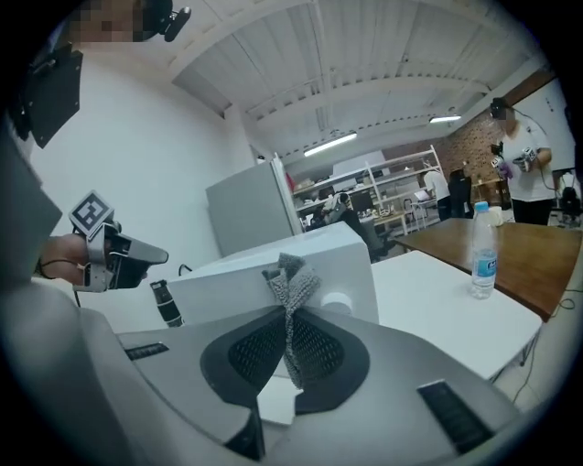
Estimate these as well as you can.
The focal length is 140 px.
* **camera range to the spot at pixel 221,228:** 102.2 cm.
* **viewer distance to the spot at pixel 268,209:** 95.1 cm.
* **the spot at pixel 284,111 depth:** 216.4 cm.
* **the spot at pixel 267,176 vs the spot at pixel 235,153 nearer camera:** The spot at pixel 267,176.
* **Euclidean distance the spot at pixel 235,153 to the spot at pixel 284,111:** 145.7 cm.
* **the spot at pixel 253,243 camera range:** 99.3 cm.
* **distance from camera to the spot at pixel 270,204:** 94.5 cm.
